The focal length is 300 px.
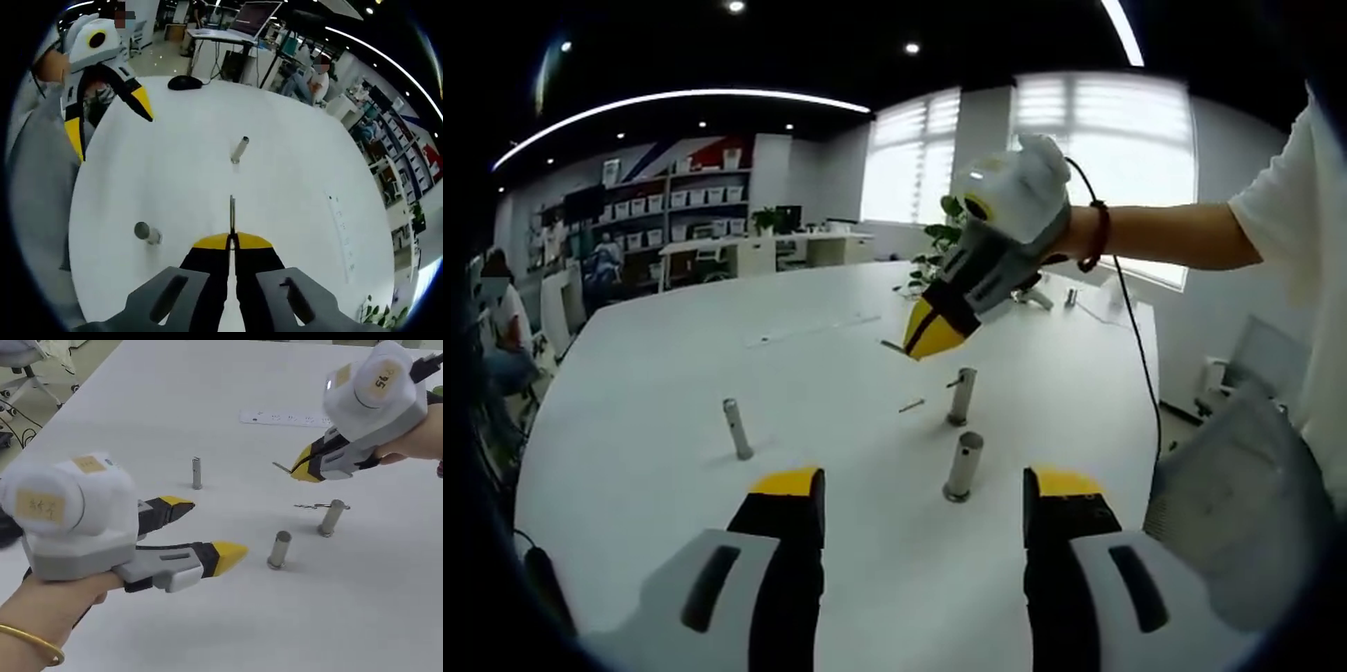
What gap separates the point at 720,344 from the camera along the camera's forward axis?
17.25 inches

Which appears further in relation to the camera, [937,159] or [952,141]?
[937,159]

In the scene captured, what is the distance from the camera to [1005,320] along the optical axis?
72.2cm

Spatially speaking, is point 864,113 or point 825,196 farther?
point 825,196

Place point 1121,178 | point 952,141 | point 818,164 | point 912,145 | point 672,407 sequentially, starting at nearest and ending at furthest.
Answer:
point 672,407, point 1121,178, point 952,141, point 912,145, point 818,164

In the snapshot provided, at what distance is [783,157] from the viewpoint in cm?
422.4

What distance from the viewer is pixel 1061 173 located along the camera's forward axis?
15.0 centimetres

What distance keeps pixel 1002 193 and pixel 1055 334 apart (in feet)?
1.89

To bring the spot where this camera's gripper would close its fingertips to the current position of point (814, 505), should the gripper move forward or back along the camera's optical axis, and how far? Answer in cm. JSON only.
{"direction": "back", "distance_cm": 3.7}

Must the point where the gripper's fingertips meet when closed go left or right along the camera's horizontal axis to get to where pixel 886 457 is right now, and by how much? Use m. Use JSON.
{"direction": "left", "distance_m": 0.035}

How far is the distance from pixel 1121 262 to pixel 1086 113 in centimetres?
135.0

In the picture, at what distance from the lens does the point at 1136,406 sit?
0.39 m

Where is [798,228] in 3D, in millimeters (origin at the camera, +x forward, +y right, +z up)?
(3410, -1562, 1454)

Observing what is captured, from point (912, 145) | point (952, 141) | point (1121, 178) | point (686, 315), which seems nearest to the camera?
point (686, 315)

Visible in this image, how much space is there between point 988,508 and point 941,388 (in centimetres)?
19.8

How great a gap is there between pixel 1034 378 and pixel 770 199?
17.946 ft

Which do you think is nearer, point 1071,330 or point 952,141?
point 1071,330

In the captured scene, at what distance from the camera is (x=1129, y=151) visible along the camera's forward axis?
151.6 cm

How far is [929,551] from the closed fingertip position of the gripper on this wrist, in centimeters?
11.7

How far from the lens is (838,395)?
0.35 metres

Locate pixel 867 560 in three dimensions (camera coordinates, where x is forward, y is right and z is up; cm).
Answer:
(16.6, -3.7, -15.7)

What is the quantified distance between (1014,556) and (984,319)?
0.19 metres

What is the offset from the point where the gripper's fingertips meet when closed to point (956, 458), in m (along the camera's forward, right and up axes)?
(0.099, 0.026, -0.032)

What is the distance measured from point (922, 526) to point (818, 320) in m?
0.48

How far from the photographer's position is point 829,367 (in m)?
0.42

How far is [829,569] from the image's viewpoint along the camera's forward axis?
15.4 centimetres

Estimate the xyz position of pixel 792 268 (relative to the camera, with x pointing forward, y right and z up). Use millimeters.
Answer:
(3980, -1857, 1074)
